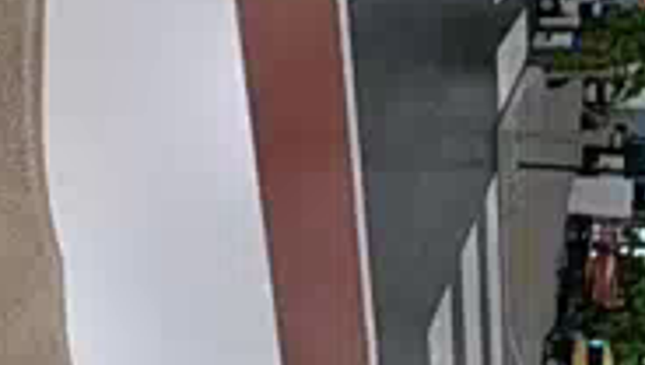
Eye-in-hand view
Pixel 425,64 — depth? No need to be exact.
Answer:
444 cm
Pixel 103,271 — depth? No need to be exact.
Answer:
40 cm
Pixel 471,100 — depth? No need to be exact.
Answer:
566 cm
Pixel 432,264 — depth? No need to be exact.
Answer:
475 cm
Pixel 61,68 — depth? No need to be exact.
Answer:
35 cm
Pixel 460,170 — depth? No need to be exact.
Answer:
538 cm
